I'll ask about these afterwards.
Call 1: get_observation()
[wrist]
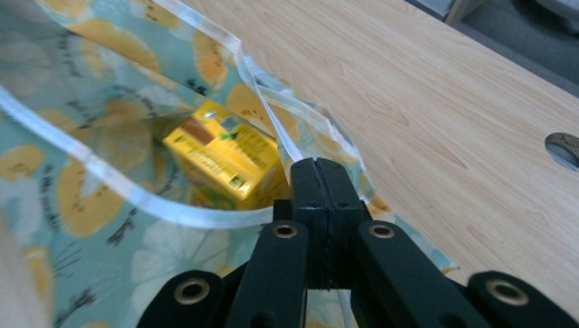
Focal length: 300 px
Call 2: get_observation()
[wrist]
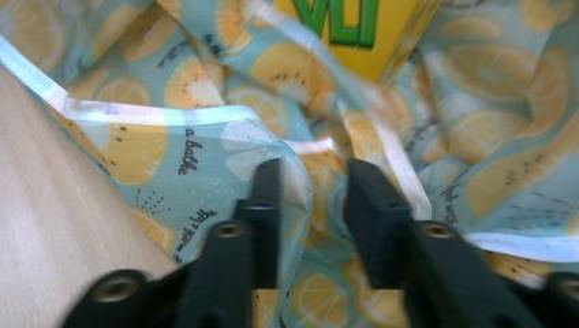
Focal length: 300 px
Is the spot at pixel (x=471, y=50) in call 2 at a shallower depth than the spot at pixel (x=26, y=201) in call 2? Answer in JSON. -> {"value": false}
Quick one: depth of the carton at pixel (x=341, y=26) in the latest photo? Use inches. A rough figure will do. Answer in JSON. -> {"value_in": 5}
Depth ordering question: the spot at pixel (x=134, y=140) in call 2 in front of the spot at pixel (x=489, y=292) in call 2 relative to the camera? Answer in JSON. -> {"value": false}
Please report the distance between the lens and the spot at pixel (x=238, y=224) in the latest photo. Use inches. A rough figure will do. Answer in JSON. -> {"value_in": 3}
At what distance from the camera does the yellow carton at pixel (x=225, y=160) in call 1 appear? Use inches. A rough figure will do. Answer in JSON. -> {"value_in": 7}
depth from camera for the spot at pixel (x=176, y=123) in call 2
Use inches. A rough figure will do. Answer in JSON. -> {"value_in": 4}
